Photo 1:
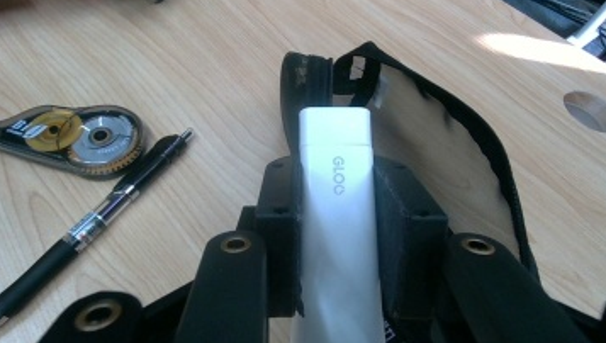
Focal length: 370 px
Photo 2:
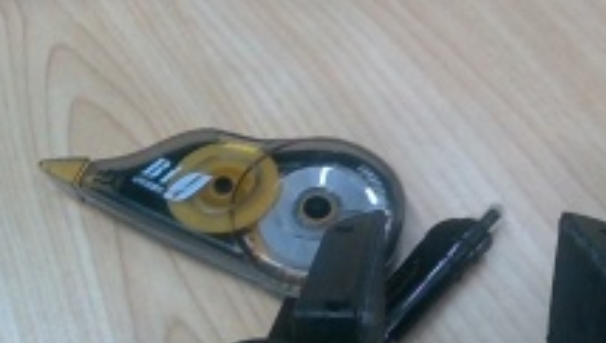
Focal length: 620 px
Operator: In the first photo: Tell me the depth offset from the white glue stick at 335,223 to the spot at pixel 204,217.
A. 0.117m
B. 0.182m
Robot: A
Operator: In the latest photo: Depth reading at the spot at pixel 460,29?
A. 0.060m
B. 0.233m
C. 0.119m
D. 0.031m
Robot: B
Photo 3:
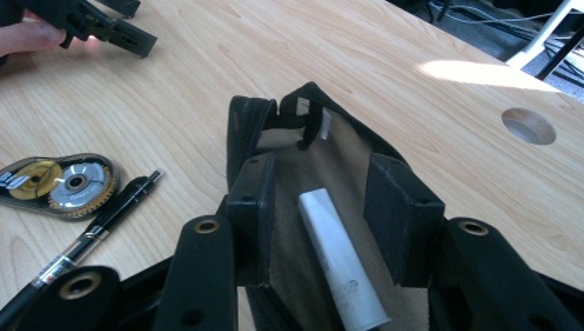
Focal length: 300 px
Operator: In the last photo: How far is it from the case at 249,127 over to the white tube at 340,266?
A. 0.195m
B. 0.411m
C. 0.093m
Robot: C
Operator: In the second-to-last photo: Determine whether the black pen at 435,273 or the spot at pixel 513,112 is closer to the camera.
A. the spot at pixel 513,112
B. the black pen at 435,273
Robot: B
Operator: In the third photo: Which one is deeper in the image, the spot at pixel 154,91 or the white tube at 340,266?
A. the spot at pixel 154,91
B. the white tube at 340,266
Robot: A
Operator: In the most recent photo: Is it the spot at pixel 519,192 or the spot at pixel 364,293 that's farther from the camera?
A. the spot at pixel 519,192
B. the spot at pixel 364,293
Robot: A
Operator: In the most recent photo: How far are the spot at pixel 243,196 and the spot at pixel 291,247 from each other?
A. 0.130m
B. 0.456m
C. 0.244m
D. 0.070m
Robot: A
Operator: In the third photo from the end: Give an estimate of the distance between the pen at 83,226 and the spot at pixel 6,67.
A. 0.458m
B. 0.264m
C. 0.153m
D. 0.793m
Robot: C
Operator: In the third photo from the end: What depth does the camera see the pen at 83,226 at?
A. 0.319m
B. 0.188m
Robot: B
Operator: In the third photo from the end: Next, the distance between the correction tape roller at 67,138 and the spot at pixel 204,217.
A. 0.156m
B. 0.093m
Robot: B
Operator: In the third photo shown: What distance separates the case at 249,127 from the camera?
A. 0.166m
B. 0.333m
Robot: A
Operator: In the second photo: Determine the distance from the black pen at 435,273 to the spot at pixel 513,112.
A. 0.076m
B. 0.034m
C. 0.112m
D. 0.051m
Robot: A
